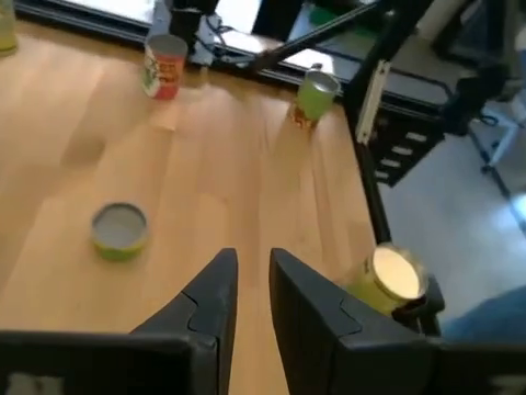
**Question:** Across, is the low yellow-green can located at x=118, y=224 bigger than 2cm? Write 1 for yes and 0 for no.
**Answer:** 1

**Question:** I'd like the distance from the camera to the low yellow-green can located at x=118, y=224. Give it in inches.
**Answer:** 16.5in.

